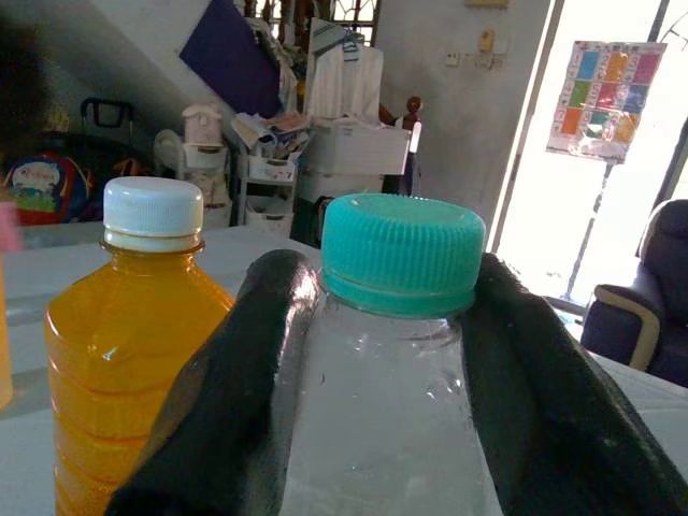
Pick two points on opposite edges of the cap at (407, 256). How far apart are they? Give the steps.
True span: about 2.9 cm
Edges: (320, 245), (480, 267)
Apparent span = sqrt((480 - 320)^2 + (267 - 245)^2) = 162 px
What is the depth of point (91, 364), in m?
0.13
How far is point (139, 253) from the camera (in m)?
0.14
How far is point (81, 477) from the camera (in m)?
0.15
